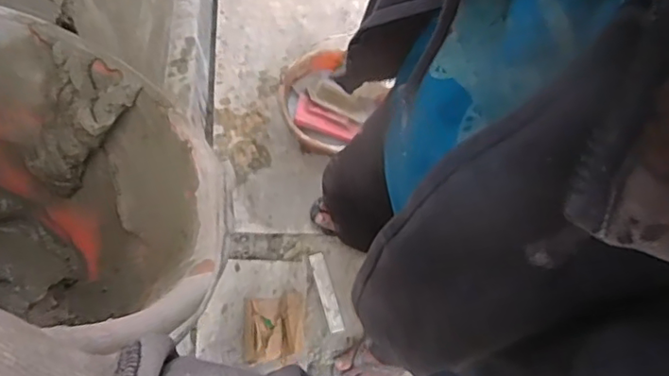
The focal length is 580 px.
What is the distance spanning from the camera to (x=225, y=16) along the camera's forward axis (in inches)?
54.01

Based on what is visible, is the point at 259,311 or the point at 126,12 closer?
the point at 126,12

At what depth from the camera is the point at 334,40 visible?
123.9cm

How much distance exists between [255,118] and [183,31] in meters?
0.245

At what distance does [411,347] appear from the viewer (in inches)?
17.64

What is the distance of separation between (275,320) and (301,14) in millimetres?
725

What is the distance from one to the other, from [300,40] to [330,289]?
601 millimetres

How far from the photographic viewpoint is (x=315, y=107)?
1244 millimetres

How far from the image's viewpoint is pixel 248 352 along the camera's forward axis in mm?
1128

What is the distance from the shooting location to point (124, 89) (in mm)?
399

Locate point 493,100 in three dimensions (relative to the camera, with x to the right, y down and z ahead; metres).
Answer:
(0.089, -0.049, 0.325)

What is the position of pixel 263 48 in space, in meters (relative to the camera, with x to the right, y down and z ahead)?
(-0.169, -0.329, 1.372)

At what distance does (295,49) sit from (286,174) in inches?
12.32

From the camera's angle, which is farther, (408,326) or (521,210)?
(408,326)

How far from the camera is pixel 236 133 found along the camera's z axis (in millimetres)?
1306

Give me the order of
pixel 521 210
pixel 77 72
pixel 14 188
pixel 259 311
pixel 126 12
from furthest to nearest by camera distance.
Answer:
pixel 259 311 → pixel 126 12 → pixel 14 188 → pixel 77 72 → pixel 521 210

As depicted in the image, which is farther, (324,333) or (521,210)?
(324,333)

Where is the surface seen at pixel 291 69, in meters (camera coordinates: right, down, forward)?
(-0.093, -0.257, 1.257)

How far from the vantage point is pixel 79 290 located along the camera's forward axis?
17.08 inches

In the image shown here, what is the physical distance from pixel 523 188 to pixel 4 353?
0.202 meters

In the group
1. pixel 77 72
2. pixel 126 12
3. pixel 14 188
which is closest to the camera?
pixel 77 72

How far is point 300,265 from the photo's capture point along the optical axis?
1265 millimetres

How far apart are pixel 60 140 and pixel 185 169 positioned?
0.088m
